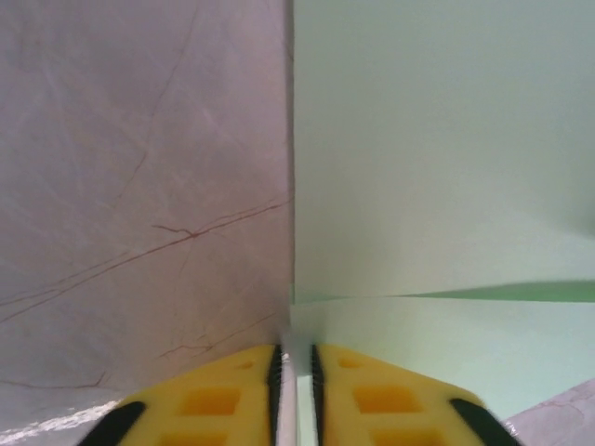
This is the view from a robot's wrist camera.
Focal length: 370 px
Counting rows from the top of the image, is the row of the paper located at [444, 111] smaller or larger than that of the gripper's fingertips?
smaller
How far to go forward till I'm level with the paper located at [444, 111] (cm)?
1.4 cm
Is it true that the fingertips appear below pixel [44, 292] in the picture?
yes
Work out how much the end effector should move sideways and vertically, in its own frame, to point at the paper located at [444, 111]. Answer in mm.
33 mm right, then 60 mm up
